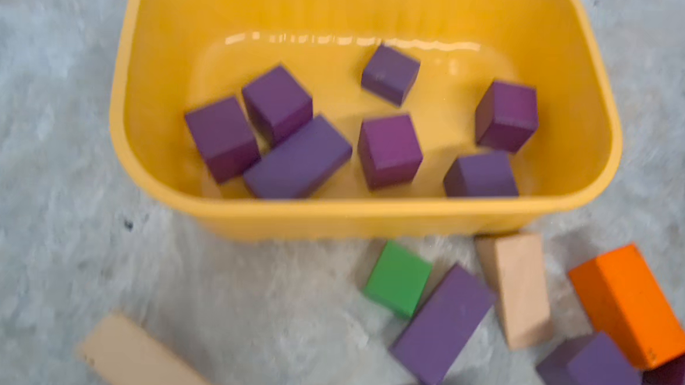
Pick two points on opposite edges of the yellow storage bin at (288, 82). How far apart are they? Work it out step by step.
Physical size ≈ 24.3 cm
Edges: (114, 82), (607, 82)
Size in the image = 607 - 114 = 493 px
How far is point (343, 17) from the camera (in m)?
0.259
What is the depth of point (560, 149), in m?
0.232
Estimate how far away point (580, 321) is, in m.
0.233
